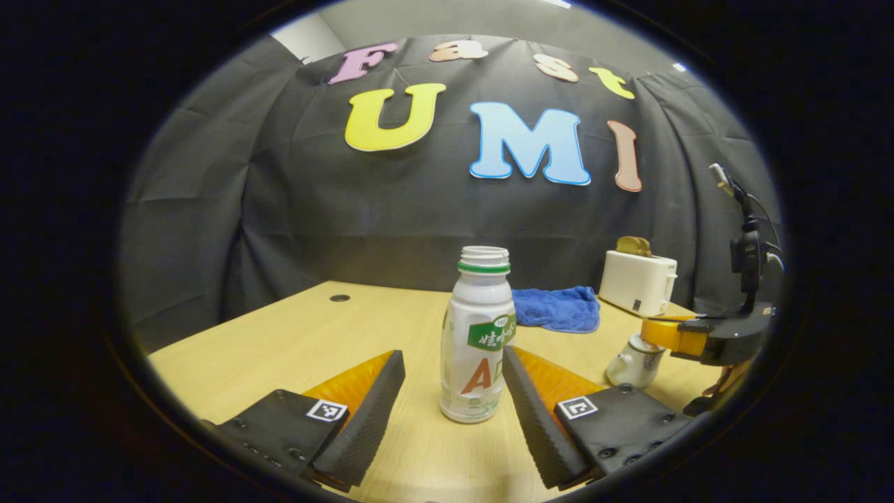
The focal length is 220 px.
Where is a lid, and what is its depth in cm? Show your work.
Pixel: (482, 259)
Opposite edges: (460, 259), (508, 259)
Size in pixels = 508 − 460 = 48 px
Actual size ≈ 3.5 cm
Depth = focal length × actual size / size in pixels = 220 × 3.5 / 48 = 16.0 cm
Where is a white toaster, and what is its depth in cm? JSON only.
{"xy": [638, 276], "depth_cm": 43.8}
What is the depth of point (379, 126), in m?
0.567
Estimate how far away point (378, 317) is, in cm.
45.7
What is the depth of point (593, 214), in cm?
58.4
